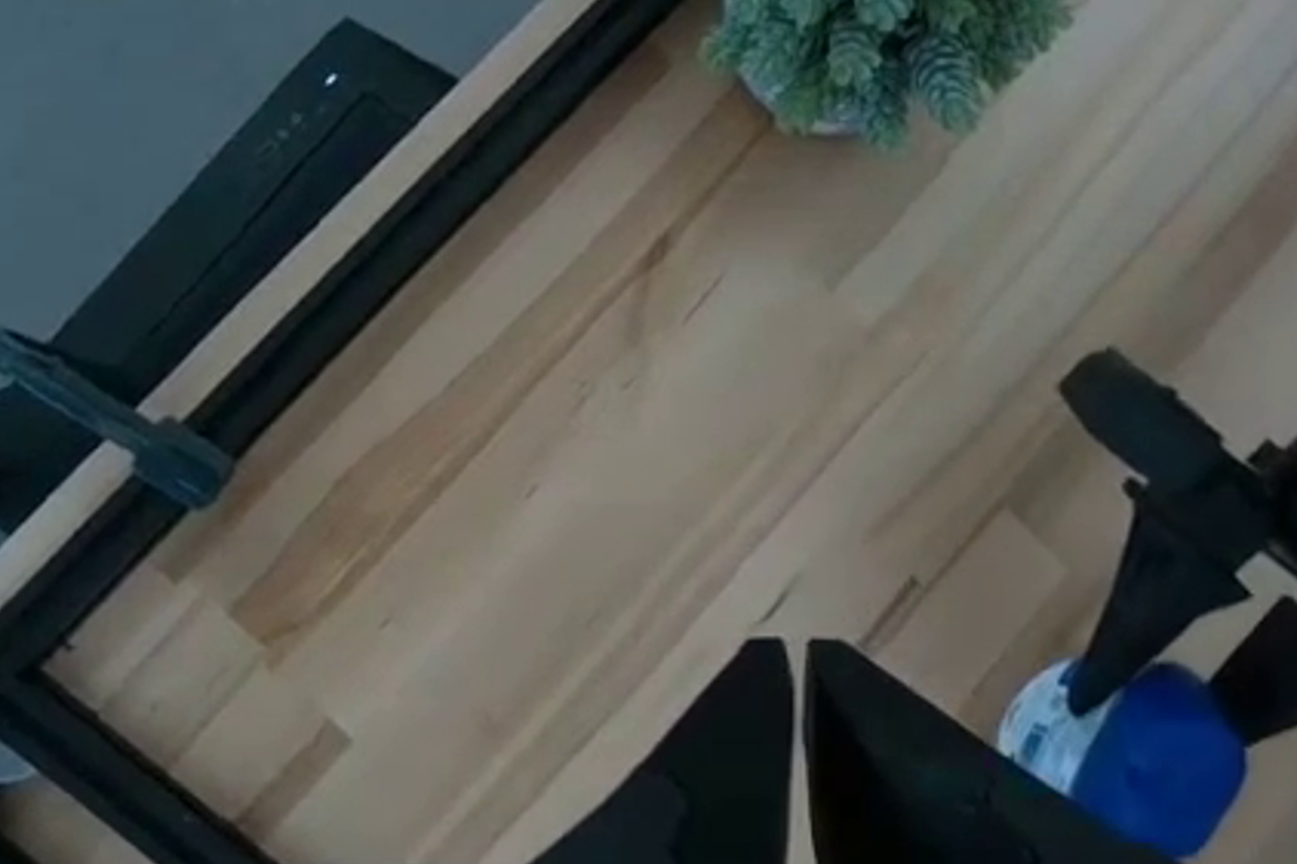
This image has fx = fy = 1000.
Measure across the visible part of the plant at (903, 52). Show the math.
Actual size ≈ 12.9 cm
Endpoints: (702, 52), (1040, 52)
Size in pixels = 1040 - 702 = 338 px
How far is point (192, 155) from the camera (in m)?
1.184
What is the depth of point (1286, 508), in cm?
29.1
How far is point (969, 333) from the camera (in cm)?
44.4
